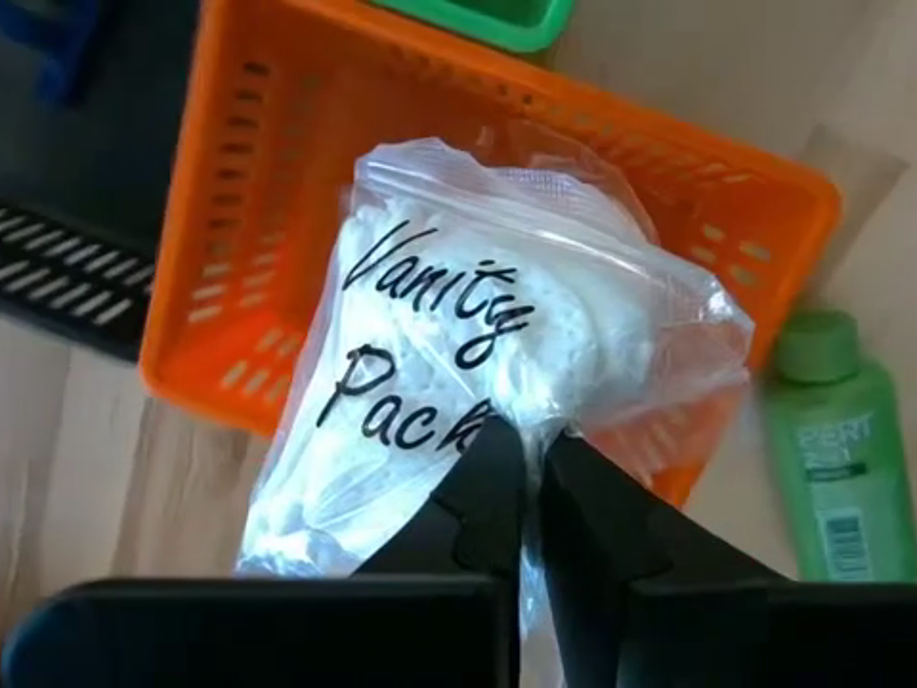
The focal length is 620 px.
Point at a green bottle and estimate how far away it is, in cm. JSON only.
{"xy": [833, 450], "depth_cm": 19.5}
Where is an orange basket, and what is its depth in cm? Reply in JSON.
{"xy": [249, 228], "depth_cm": 18.3}
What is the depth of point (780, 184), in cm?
14.0
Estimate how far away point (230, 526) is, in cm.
25.2
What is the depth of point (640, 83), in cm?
18.8
